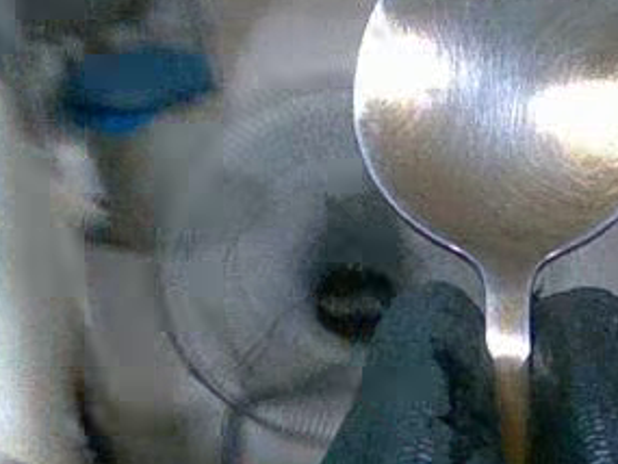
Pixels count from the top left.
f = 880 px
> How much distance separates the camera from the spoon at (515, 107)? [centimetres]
11.3cm, roughly.
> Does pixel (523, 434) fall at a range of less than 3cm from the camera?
Nope
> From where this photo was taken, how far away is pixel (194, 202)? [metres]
0.893m from the camera.
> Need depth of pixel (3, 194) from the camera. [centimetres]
42.2cm, roughly.
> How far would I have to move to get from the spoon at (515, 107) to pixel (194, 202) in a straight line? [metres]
roughly 0.793m
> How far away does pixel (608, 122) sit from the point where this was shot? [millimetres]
Its depth is about 110mm.
